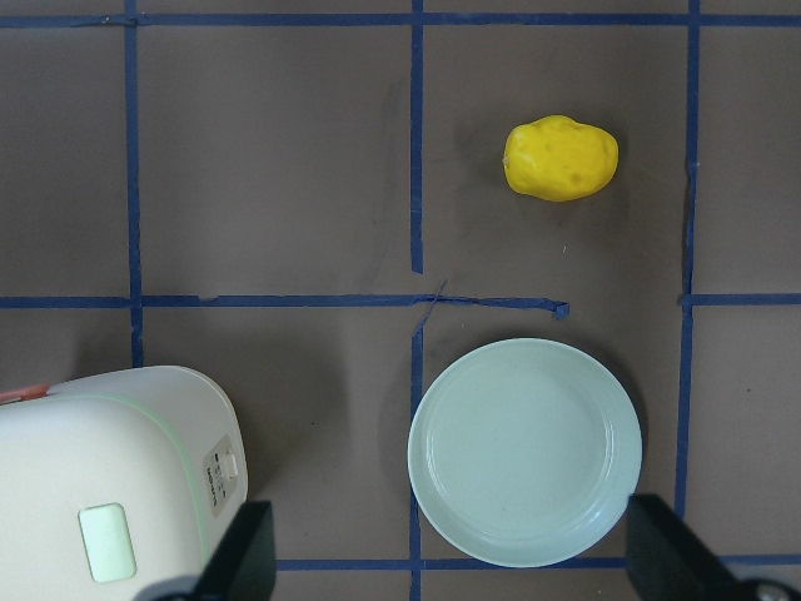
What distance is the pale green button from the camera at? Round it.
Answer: Approximately 33 cm.
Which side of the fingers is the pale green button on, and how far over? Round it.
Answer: 18 cm to the left.
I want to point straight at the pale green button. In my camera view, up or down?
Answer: Down.
